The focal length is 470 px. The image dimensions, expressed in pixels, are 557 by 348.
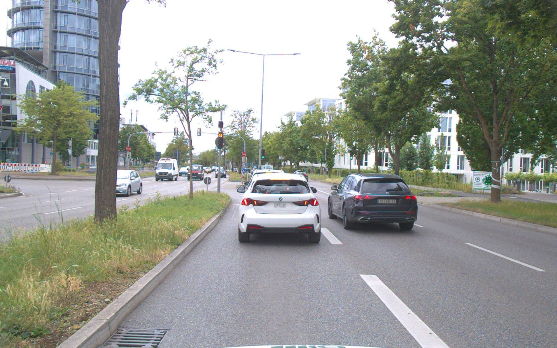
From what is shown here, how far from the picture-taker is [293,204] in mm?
9753

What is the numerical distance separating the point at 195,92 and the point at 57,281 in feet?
46.3

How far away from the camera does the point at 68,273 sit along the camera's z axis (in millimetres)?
5774

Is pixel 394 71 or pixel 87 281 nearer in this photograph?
pixel 87 281

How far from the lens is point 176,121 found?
19.1m

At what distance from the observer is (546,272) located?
7.48 meters

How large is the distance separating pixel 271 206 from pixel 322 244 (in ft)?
4.41

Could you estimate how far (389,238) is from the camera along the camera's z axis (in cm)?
1099

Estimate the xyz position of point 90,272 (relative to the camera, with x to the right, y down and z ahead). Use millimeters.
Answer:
(-2471, 1239, 6236)

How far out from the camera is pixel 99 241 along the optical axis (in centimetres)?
747

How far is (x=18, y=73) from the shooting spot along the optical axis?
66.0 metres

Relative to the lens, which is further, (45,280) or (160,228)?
(160,228)

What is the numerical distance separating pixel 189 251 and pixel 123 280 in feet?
8.37

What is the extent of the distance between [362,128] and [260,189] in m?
34.0

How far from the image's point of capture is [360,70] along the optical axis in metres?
34.6

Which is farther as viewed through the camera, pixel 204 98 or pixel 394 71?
pixel 394 71

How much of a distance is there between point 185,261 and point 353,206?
540cm

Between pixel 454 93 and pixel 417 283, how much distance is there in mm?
19504

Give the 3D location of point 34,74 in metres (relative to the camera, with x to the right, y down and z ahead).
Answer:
(-37.41, -14.49, 72.50)

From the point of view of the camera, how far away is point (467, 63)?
18051mm

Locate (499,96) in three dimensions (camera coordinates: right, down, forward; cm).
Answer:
(959, -319, 2030)

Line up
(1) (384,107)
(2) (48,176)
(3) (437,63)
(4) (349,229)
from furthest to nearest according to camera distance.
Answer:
(2) (48,176) > (1) (384,107) > (3) (437,63) > (4) (349,229)

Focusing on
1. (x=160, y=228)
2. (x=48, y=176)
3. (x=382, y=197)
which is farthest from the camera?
(x=48, y=176)
